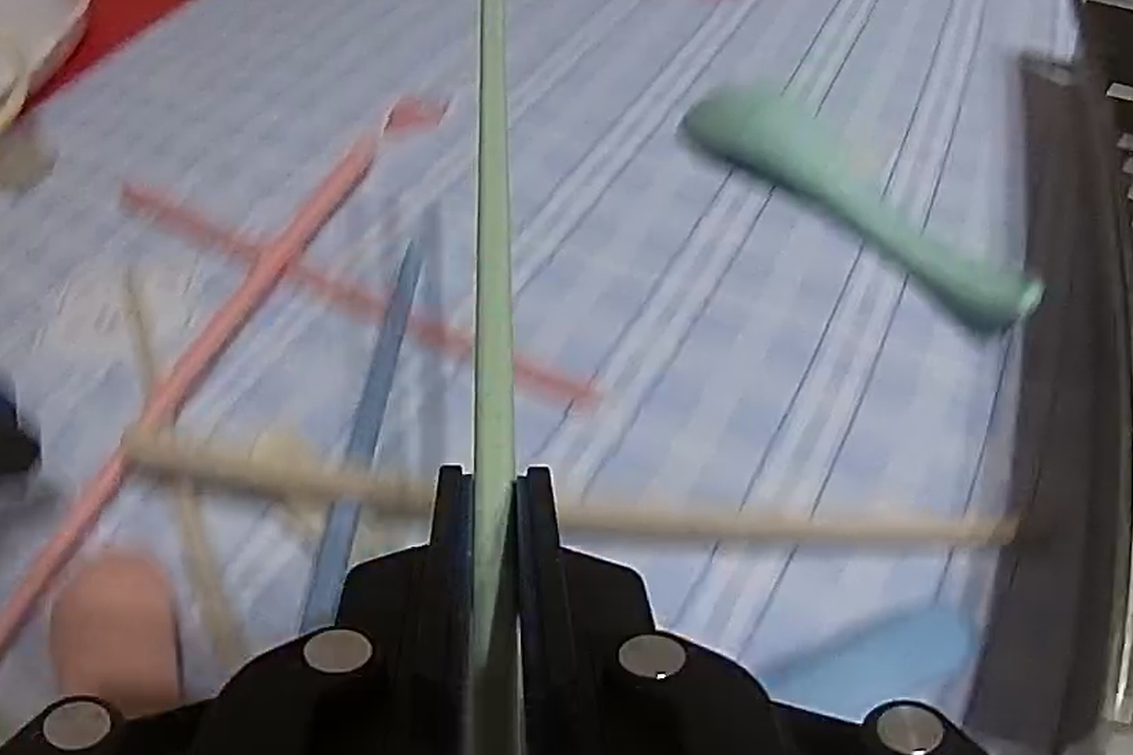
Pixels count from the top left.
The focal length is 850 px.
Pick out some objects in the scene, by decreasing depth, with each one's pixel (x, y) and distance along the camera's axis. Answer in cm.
pink chopstick: [185, 219]; 31.4 cm
green plastic spoon: [759, 130]; 26.4 cm
blue chopstick: [332, 555]; 19.6 cm
beige chopstick: [218, 618]; 18.5 cm

